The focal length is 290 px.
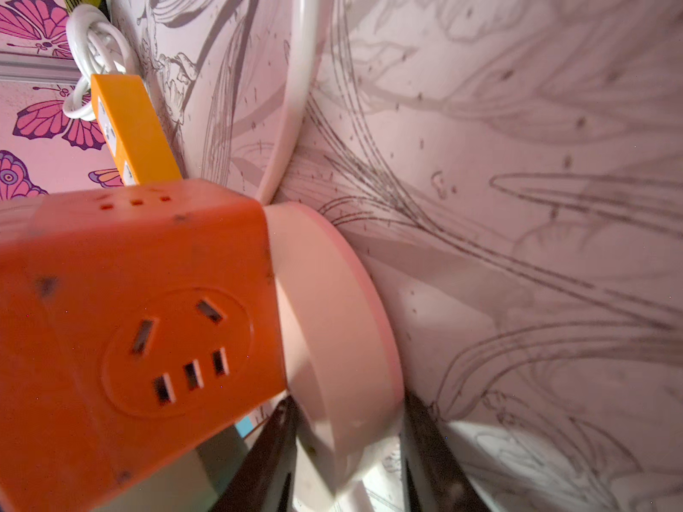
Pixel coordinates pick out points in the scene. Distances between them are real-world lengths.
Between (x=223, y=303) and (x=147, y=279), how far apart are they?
0.02m

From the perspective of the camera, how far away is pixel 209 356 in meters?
0.08

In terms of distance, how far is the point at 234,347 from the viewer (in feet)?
0.26

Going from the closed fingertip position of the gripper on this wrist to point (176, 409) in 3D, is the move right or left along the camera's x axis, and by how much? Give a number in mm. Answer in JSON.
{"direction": "left", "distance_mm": 45}

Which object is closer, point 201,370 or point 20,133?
point 201,370

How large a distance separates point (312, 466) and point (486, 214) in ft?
0.28

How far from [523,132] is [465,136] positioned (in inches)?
0.44

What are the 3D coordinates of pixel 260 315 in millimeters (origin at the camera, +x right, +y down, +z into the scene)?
(-23, 15, 82)

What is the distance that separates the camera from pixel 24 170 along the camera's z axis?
21.72 inches

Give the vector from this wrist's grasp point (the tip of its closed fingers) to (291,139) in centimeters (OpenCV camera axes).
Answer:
(-2.2, -9.1, 1.5)

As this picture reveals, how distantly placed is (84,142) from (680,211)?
83.9cm

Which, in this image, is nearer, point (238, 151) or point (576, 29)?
point (576, 29)

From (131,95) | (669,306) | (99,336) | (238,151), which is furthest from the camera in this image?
(131,95)

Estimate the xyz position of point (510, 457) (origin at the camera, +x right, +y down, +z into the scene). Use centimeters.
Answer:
(4.3, 4.7, 7.2)

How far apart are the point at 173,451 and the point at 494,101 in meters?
0.11

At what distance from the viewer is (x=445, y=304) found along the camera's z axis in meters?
0.08

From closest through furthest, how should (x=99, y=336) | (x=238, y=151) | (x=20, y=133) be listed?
(x=99, y=336)
(x=238, y=151)
(x=20, y=133)

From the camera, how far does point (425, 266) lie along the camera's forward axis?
3.06 inches

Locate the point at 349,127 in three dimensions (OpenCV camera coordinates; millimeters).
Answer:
(3, -36, 87)

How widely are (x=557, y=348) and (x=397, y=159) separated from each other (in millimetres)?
54

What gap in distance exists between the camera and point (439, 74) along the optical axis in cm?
6.2

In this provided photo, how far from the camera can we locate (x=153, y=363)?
69 mm

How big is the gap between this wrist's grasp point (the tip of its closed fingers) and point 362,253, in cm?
5.0

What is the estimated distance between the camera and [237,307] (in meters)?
0.08

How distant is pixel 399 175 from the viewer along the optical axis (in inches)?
3.02

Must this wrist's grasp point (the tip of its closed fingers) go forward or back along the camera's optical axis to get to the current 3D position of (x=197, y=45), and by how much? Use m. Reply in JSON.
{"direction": "forward", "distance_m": 0.065}

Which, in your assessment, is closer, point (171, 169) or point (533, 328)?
point (533, 328)
